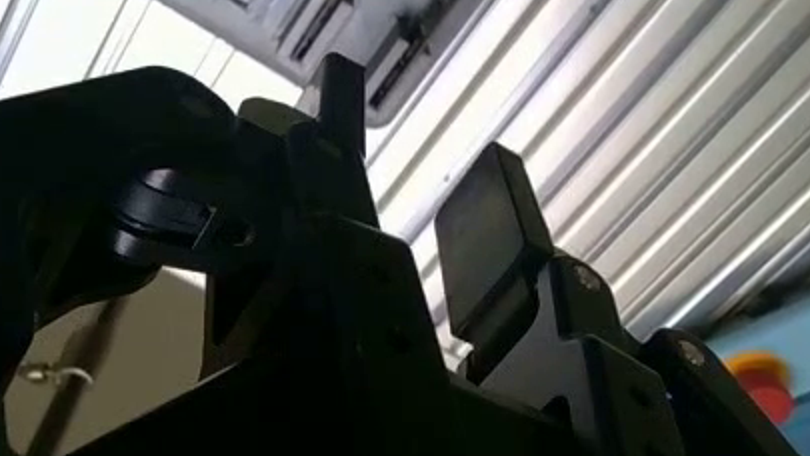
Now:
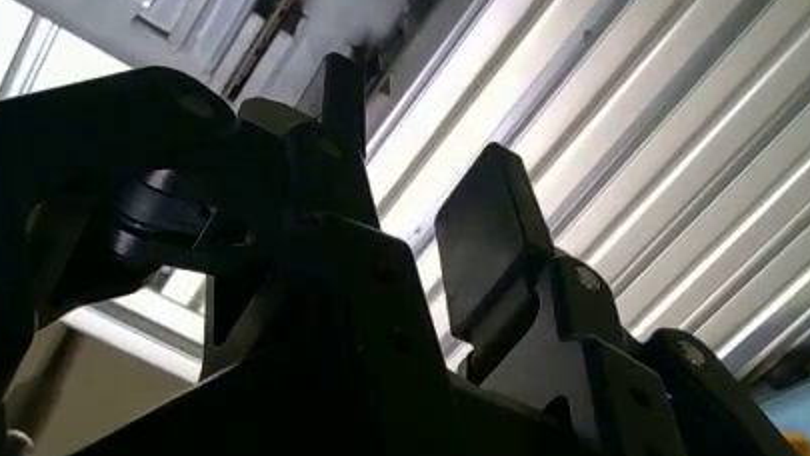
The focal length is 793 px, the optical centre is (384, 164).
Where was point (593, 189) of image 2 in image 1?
[597, 141]
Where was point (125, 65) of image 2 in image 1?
[204, 32]
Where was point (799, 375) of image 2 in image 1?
[772, 305]
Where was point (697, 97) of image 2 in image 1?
[685, 62]
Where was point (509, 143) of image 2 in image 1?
[526, 101]
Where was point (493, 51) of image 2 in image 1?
[514, 22]
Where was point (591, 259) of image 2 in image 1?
[594, 203]
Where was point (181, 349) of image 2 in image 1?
hidden
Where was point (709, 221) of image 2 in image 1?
[695, 170]
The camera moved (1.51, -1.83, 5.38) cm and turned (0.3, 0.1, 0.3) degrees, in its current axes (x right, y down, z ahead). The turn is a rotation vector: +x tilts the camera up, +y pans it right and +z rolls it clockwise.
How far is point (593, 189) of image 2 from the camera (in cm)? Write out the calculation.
Same point in image 1: (597, 141)
Lens distortion: small
Corrected for the turn = (597, 141) rotated by (-0.3, -0.1, -0.3) degrees = (595, 144)
Disparity in y = 144 - 189 = -45 px
Pixels from centre = 144 - 164 = -20 px
Depth = (focal length · move down - pixels from centre · move ahead) / disparity = (793 · (-1.83) - (-20) · 5.38) / (-45) = (-1451.19 - (-107.6)) / (-45) = -1343.59 / (-45) = 29.9 cm
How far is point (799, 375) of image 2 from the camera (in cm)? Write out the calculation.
Same point in image 1: (772, 305)
Lens distortion: small
Corrected for the turn = (772, 305) rotated by (-0.3, -0.1, -0.3) degrees = (771, 307)
Disparity in y = 307 - 375 = -68 px
Pixels from centre = 307 - 164 = 143 px
Depth = (focal length · move down - pixels from centre · move ahead) / disparity = (793 · (-1.83) - 143 · 5.38) / (-68) = (-1451.19 - 769.34) / (-68) = -2220.53 / (-68) = 32.7 cm
